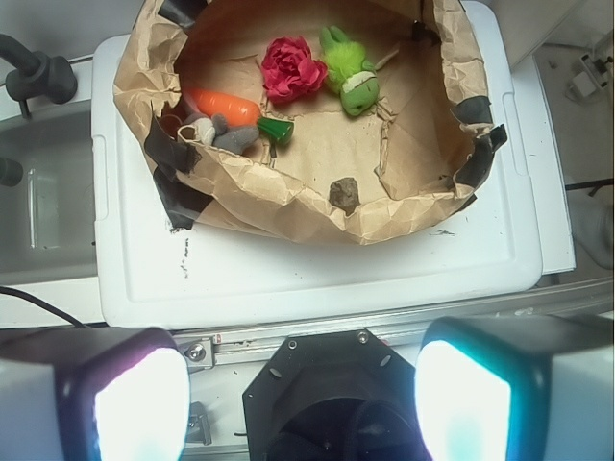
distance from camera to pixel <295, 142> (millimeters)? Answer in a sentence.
From where the picture was taken, pixel <295, 142> is about 303 millimeters away.
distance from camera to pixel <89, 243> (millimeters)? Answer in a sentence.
From where the picture was taken, pixel <89, 243> is about 346 millimeters away.
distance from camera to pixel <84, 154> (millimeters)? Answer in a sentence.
From where the picture was taken, pixel <84, 154> is about 354 millimeters away.
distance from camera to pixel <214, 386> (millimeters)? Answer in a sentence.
From where the picture was taken, pixel <214, 386> is about 311 millimeters away.
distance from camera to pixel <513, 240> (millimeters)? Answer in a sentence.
From where the picture was taken, pixel <513, 240> is about 304 millimeters away.
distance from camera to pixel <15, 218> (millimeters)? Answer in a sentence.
From where the picture was taken, pixel <15, 218> is about 348 millimeters away.
